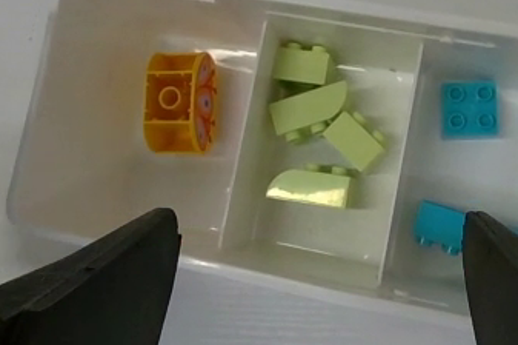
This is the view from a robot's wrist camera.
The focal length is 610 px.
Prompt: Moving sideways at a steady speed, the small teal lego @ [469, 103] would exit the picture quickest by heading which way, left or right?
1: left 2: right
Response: 2

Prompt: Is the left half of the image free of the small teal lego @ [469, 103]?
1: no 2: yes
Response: 2

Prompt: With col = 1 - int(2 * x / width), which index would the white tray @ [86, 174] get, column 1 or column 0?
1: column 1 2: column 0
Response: 1

